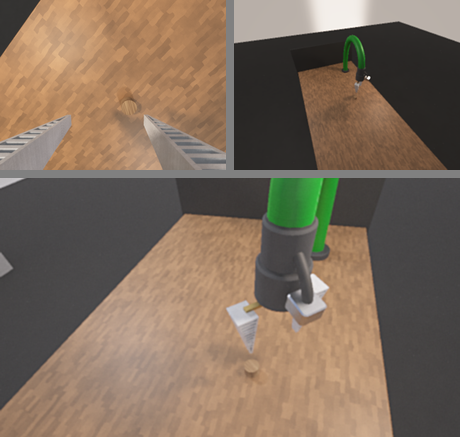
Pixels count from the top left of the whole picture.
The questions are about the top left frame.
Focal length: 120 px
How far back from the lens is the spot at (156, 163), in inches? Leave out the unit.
10.4
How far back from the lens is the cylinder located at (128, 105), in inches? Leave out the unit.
8.6
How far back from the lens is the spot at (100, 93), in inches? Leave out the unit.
9.3
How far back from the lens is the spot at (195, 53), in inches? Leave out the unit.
8.6
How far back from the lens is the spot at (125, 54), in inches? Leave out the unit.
8.7
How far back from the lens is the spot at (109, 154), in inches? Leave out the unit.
10.3
